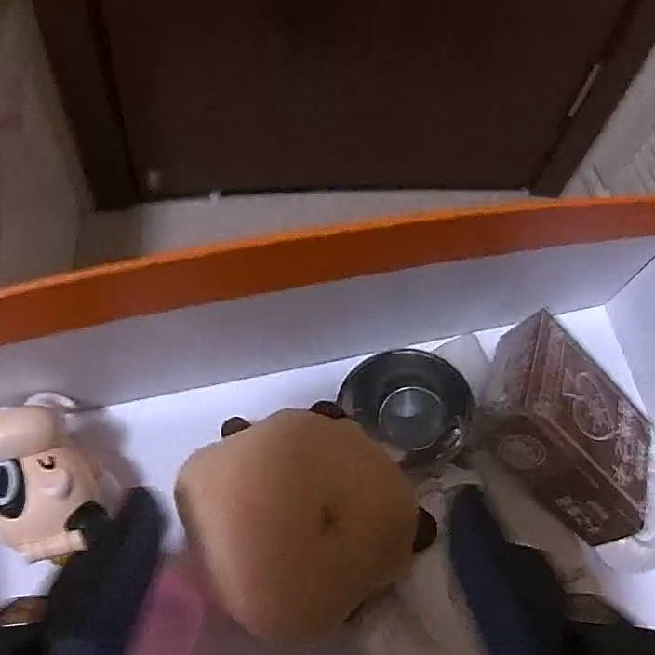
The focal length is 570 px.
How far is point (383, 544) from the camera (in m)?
0.122
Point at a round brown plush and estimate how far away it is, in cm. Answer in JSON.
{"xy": [297, 516], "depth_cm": 11.9}
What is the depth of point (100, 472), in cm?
13.4
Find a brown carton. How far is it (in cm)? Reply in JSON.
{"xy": [555, 421], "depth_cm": 12.9}
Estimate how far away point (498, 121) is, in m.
0.773
